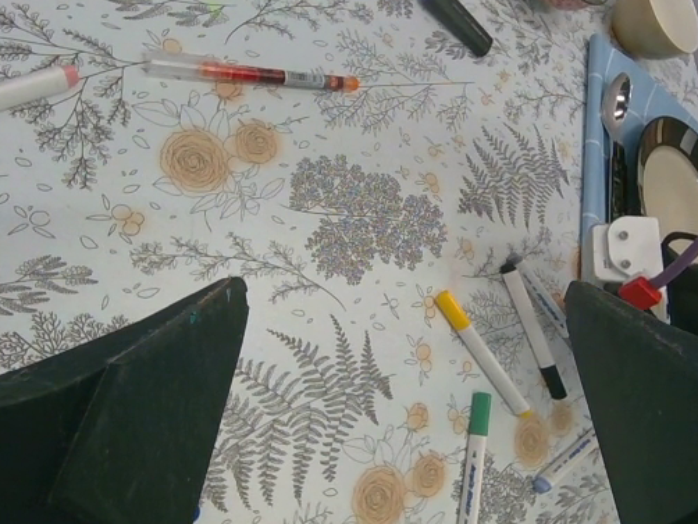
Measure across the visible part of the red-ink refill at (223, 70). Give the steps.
Physical size ≈ 14.2 cm
Edge pixels: (143, 63), (359, 83)
Apparent size = sqrt((359 - 143)^2 + (83 - 63)^2) = 217 px
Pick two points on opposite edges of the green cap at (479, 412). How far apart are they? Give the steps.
Physical size ≈ 3.0 cm
Edge pixels: (477, 435), (482, 392)
Apparent size = sqrt((482 - 477)^2 + (435 - 392)^2) = 43 px
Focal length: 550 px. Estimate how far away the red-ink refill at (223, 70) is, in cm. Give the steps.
Distance = focal length * physical size / apparent size = 550 * 14.2 / 217 = 36.0 cm
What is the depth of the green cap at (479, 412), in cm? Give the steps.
Distance = focal length * physical size / apparent size = 550 * 3.0 / 43 = 38.4 cm
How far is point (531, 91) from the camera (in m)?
0.531
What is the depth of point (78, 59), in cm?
29.2
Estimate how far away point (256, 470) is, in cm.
30.2
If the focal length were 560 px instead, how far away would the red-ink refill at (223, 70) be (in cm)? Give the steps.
Distance = focal length * physical size / apparent size = 560 * 14.2 / 217 = 36.6 cm
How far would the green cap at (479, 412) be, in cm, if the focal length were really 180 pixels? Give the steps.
Distance = focal length * physical size / apparent size = 180 * 3.0 / 43 = 12.6 cm
